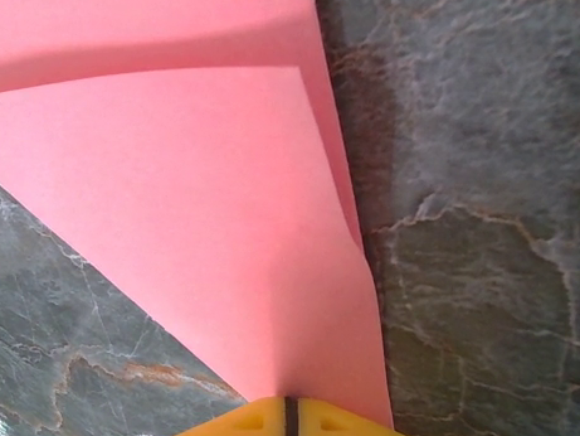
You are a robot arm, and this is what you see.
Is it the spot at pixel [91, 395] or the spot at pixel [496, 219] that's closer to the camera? The spot at pixel [496, 219] is closer to the camera.
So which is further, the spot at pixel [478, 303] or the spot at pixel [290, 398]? The spot at pixel [290, 398] is further.
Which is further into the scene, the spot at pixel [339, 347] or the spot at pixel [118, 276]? The spot at pixel [118, 276].
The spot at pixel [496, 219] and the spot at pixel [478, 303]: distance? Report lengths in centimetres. The distance is about 1.2 cm.
